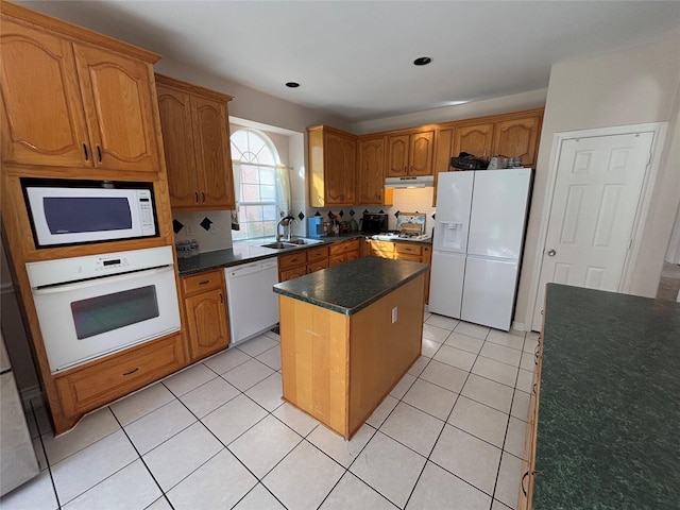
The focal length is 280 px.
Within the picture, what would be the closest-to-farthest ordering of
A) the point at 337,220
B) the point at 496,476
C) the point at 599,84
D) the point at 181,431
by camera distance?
the point at 496,476 → the point at 181,431 → the point at 599,84 → the point at 337,220

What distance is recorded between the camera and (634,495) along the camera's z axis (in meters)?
0.55

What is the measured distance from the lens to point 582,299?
1.60 metres

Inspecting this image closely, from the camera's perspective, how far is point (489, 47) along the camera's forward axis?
2170 mm

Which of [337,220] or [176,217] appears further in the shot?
[337,220]

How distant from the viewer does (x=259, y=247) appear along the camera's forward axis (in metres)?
3.26

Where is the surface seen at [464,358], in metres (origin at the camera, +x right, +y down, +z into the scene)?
(1.15, 0.95, 2.53)

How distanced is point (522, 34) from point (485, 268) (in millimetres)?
2031

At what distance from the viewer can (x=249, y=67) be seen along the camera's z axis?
8.33 feet

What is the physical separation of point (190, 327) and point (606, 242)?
12.3ft

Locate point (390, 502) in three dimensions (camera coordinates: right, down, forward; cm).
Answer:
(25, 120, 134)

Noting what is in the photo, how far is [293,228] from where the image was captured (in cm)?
407

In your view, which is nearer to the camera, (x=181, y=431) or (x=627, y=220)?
(x=181, y=431)

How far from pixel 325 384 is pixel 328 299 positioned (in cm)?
58

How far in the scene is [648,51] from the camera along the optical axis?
85.2 inches

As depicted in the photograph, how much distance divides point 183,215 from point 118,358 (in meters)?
1.37

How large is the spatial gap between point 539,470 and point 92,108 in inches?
101

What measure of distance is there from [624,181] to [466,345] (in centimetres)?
199

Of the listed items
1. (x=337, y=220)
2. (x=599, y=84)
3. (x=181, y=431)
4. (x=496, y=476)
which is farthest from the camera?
(x=337, y=220)

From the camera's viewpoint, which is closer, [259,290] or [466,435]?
[466,435]

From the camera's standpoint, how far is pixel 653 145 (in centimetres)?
223

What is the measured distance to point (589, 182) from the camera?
252 cm

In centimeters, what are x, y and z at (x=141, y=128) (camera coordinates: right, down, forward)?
(-132, -85, 183)
